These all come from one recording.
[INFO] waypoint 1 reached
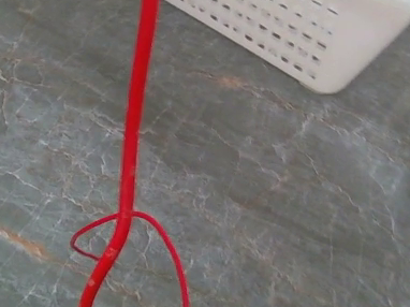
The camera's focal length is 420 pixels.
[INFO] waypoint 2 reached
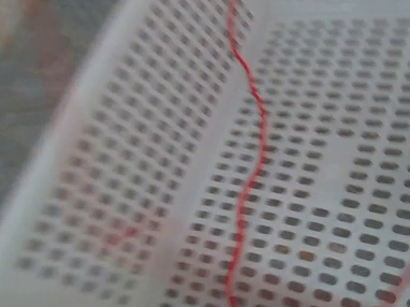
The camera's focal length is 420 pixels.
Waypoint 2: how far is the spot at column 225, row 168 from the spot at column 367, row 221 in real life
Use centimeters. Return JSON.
{"value_cm": 10.8}

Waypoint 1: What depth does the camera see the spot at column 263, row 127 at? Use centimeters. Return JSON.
{"value_cm": 27.7}

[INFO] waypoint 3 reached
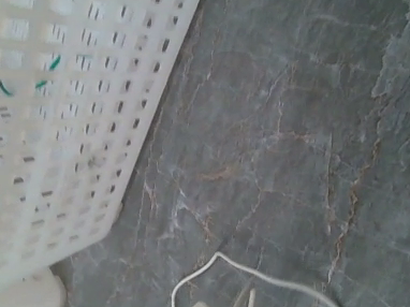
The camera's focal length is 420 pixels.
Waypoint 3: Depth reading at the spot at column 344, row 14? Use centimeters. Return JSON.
{"value_cm": 14.9}

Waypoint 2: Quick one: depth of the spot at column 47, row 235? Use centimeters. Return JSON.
{"value_cm": 23.4}

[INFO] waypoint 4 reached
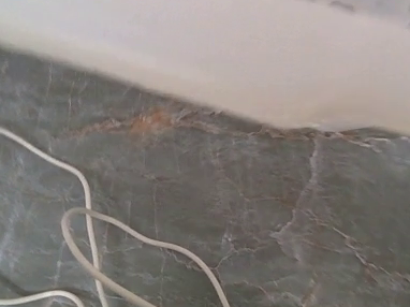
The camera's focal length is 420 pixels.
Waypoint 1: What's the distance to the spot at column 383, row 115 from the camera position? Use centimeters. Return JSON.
{"value_cm": 29.9}

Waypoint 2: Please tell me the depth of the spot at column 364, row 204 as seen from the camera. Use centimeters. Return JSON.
{"value_cm": 24.2}

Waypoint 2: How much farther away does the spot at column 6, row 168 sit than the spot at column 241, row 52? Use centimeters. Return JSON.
{"value_cm": 10.3}

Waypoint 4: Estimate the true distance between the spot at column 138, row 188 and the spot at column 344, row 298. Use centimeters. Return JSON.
{"value_cm": 8.2}

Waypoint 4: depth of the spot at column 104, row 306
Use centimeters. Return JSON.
{"value_cm": 14.0}

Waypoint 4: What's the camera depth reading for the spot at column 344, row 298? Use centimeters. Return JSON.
{"value_cm": 13.9}

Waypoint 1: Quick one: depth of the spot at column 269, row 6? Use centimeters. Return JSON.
{"value_cm": 26.0}

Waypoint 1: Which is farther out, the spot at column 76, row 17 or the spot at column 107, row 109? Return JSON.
{"value": "spot at column 76, row 17"}

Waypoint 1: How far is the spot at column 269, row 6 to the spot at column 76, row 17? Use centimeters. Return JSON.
{"value_cm": 14.8}

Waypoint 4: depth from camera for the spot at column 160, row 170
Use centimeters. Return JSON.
{"value_cm": 15.4}

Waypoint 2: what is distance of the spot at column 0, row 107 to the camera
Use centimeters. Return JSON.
{"value_cm": 50.1}

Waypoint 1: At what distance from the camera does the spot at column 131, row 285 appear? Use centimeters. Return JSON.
{"value_cm": 20.2}

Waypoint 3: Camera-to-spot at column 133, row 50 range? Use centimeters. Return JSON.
{"value_cm": 17.8}

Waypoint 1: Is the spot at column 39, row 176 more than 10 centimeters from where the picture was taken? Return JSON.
{"value": true}

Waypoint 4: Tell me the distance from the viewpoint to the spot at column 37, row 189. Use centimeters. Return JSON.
{"value_cm": 15.4}

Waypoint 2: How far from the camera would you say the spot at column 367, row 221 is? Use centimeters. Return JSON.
{"value_cm": 23.6}

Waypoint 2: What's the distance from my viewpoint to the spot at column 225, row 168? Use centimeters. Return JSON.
{"value_cm": 30.5}

